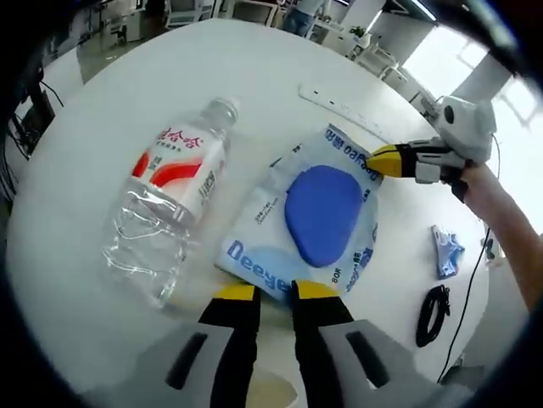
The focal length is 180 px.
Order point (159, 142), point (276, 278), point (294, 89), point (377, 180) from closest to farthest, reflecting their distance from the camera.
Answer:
1. point (159, 142)
2. point (276, 278)
3. point (377, 180)
4. point (294, 89)

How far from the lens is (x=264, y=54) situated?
11.89 inches

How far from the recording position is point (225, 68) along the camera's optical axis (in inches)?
9.21

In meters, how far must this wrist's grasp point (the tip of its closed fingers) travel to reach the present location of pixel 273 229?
0.033

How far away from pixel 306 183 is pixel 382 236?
0.118 metres

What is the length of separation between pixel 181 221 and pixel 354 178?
7.13 inches

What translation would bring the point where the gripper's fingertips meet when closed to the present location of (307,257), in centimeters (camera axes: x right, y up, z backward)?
(2.8, 0.6, -1.3)

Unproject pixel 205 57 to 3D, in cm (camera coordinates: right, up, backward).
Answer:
(-13.6, 27.8, -24.0)

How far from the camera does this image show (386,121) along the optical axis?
342mm

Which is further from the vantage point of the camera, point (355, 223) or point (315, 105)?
point (315, 105)

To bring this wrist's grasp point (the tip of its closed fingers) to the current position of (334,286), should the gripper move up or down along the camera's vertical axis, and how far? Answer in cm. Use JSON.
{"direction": "down", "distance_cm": 2.4}

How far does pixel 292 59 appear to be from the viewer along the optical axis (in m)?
0.333

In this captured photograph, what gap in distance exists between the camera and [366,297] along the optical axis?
149 mm

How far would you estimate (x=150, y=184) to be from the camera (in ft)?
0.249

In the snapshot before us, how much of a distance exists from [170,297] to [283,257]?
0.305 feet

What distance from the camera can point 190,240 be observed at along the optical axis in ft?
0.405

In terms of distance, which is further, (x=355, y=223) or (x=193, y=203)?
(x=355, y=223)

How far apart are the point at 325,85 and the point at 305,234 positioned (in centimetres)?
32.7

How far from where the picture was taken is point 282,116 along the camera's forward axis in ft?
0.703

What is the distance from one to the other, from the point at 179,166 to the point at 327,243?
0.417 feet

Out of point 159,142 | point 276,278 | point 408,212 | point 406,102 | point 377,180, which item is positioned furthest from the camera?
point 406,102

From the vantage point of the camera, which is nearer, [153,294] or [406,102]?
[153,294]

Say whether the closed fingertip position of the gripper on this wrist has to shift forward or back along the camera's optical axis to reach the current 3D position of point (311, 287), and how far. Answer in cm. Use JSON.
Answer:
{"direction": "back", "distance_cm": 2.5}

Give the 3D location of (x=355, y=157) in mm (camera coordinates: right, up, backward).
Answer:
(100, 56, -205)

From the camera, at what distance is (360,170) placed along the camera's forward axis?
20.2cm

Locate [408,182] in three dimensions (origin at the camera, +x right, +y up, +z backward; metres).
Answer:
(0.244, 0.036, -0.263)

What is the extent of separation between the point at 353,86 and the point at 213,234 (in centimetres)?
48.6
